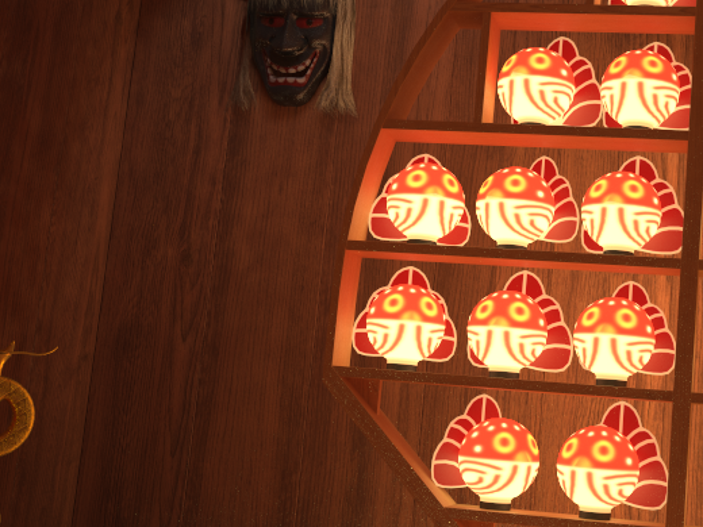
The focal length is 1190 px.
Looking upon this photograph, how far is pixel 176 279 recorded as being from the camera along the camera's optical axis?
2892 mm

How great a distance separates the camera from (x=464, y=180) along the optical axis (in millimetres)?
2719

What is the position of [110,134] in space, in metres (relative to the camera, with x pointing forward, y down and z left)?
(2.93, -0.31, 0.56)

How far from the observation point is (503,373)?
203 cm

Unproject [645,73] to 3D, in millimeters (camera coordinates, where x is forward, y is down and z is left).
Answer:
(1989, -325, -500)

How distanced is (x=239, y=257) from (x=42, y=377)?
50cm

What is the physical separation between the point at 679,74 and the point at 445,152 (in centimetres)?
76

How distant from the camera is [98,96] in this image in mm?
2864

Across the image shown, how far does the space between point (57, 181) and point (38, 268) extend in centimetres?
20

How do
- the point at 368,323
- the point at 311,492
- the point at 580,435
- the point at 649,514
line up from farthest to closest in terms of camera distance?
the point at 311,492, the point at 649,514, the point at 368,323, the point at 580,435

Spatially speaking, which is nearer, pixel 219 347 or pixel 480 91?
pixel 480 91

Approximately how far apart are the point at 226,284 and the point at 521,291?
929mm

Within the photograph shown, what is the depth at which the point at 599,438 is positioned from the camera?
194cm

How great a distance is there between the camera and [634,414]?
2030mm

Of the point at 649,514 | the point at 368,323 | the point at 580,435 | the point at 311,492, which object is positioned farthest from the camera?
the point at 311,492

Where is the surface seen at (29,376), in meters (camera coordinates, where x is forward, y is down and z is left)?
(2.68, 0.24, 0.68)

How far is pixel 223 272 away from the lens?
286cm

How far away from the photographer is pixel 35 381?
2702 mm

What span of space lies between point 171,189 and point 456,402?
86 centimetres

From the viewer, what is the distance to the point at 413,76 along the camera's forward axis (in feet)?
7.06

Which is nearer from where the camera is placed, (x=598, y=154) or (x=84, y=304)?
(x=598, y=154)

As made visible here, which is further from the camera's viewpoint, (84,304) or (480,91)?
(84,304)

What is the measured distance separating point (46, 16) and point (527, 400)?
4.33 feet
